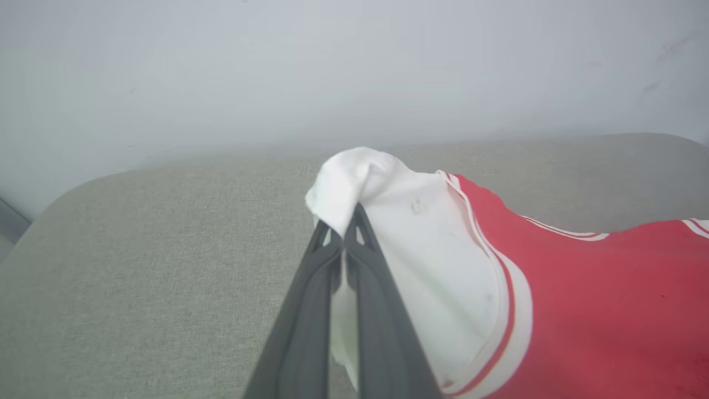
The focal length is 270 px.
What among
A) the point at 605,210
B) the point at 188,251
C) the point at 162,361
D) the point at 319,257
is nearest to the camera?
the point at 319,257

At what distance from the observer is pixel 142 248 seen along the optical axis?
0.275 meters

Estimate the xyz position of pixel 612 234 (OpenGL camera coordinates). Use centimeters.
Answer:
(29.3, -4.9, -29.0)

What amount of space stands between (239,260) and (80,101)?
1.414 feet

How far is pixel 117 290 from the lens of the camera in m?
0.243

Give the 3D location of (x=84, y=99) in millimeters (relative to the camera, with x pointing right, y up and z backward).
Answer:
(-439, 150, -424)

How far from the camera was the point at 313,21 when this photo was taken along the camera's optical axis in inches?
15.54

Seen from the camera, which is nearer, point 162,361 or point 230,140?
point 162,361

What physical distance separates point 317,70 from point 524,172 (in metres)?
0.351

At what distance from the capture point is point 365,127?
1.773 ft

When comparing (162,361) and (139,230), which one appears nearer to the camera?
(162,361)

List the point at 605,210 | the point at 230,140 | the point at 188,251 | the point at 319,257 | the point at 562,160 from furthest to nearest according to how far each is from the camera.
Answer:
the point at 230,140 > the point at 562,160 > the point at 605,210 > the point at 188,251 > the point at 319,257

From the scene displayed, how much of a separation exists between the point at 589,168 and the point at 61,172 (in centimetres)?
94.3

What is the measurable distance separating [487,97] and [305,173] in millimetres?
404

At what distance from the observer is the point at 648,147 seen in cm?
43.8

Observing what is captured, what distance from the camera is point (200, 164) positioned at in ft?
1.251

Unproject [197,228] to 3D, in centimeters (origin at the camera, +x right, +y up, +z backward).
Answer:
(-16.9, -4.2, -29.4)

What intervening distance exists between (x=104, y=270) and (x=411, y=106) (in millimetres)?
506

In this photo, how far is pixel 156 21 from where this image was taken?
36.5 cm

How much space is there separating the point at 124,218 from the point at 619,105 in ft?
3.136

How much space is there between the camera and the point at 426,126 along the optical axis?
562 mm

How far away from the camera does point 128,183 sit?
355 millimetres

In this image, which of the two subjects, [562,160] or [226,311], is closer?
[226,311]
